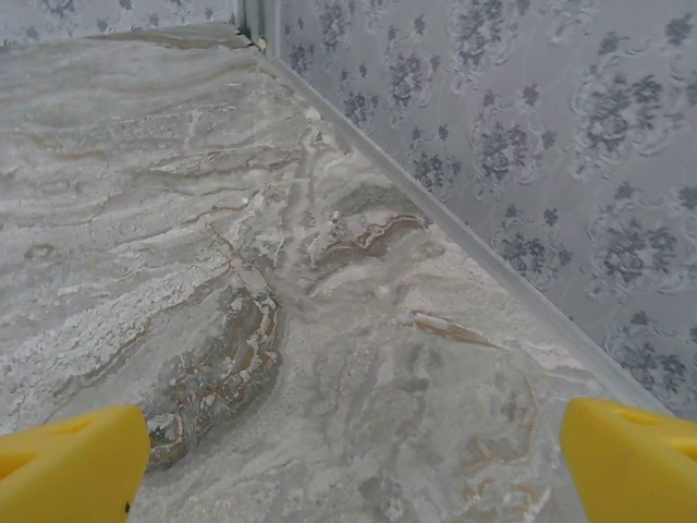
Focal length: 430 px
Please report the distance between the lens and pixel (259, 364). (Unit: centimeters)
About 22.0 centimeters from the camera.
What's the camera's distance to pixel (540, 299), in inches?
Close to 13.4 inches.
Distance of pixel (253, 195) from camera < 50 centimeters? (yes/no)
yes
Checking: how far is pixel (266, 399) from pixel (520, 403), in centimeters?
That's roughly 13.3 centimeters.
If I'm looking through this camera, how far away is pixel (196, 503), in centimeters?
The camera is 17.7 centimeters from pixel (196, 503).
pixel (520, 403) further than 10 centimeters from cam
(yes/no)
yes
